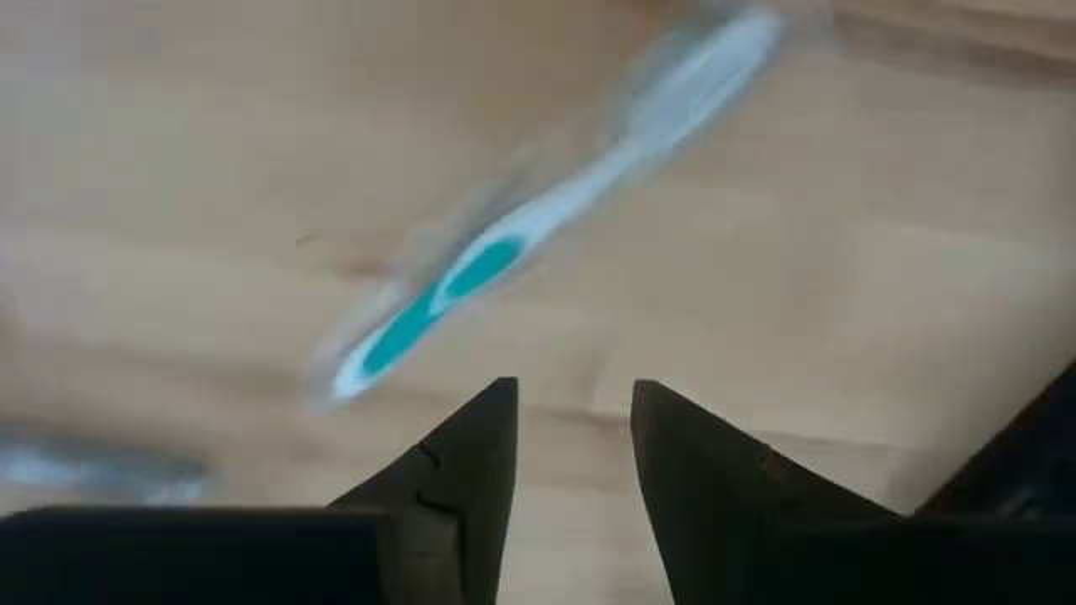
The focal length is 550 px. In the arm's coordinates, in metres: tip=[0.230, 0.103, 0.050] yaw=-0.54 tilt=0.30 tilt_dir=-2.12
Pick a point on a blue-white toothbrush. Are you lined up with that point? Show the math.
Blue-white toothbrush: pixel (696, 84)
Spot straight below the gripper: (570, 235)
Gap right in the picture ≈ 0.029 m
Gap up in the picture ≈ 0.043 m
Picture right, in the arm's axes = (cos(yaw), sin(yaw)) = (cos(-0.54), sin(-0.54)) = (0.858, -0.514)
Picture up, in the arm's axes = (-sin(yaw), cos(yaw)) = (0.514, 0.858)
Move = gap right × picture right + gap up × picture up = 0.029 × (0.858, -0.514) + 0.043 × (0.514, 0.858) = (0.047, 0.022) m
Target = tip + move = (0.230, 0.103) + (0.047, 0.022) = (0.277, 0.125) m
Distance to move = √(0.047² + 0.022²) = 0.052 m
Lined up (within 0.02 m)? 0.052 ≥ 0.02, so no
